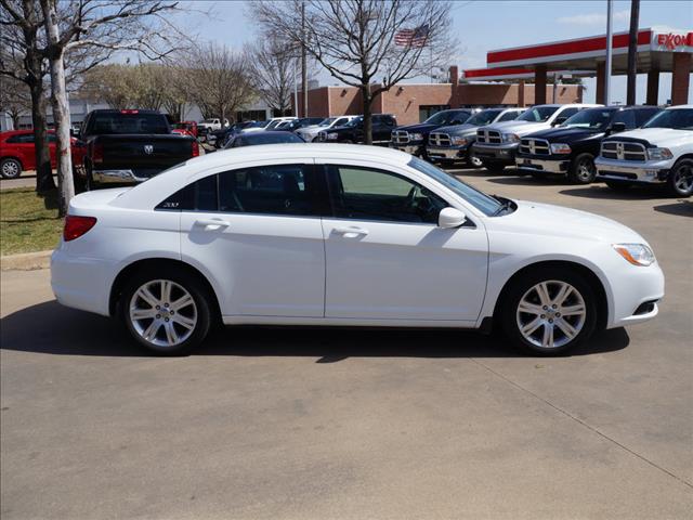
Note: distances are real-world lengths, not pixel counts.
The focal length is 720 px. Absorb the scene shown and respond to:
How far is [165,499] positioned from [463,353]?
2.74 m

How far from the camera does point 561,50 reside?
39188mm

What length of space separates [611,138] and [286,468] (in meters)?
12.8

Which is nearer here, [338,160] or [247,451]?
[247,451]

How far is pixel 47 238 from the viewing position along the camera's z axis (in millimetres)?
10211

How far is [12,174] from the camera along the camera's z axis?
24.7m

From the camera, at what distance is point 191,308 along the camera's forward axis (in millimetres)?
5500

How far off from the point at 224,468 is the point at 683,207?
11.4 metres

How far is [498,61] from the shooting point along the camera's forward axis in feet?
145

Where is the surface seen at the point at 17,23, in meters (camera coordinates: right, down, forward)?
(-5.78, -4.16, 12.61)

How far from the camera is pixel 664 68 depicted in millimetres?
45719

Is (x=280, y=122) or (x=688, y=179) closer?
(x=688, y=179)

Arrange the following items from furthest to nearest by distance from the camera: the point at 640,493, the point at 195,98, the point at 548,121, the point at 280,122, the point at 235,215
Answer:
the point at 195,98, the point at 280,122, the point at 548,121, the point at 235,215, the point at 640,493

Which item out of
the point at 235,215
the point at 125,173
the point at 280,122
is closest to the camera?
the point at 235,215

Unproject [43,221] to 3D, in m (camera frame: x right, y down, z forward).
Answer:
(-5.05, -0.64, 11.96)

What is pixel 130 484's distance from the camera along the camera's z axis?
3.68 m

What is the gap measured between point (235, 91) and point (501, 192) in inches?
1625

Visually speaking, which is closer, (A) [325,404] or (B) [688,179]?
(A) [325,404]

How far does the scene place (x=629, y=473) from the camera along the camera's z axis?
3.68 meters

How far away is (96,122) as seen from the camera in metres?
15.9

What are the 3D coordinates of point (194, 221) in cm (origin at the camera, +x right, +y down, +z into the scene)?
(-115, -29, 541)

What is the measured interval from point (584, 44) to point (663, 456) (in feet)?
122

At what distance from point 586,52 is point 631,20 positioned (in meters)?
12.8
